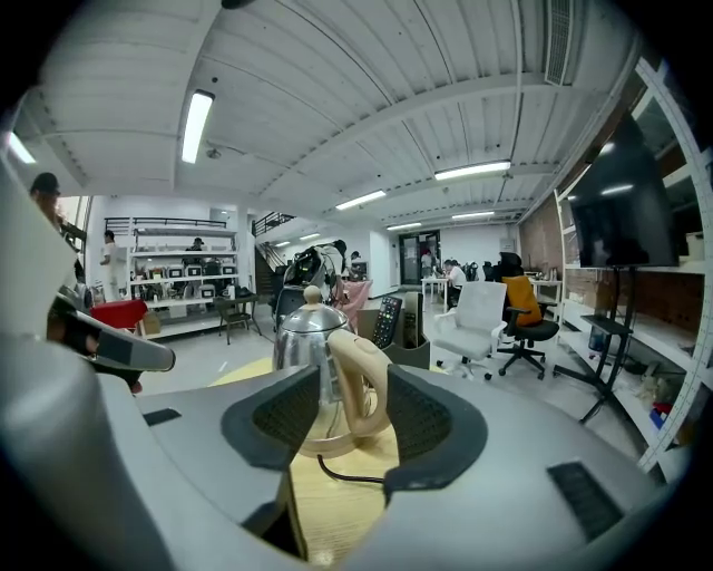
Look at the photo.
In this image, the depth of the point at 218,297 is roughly 254 cm.
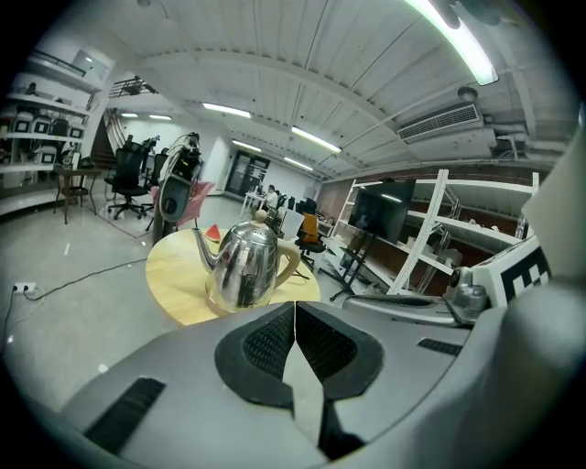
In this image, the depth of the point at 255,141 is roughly 472 cm.
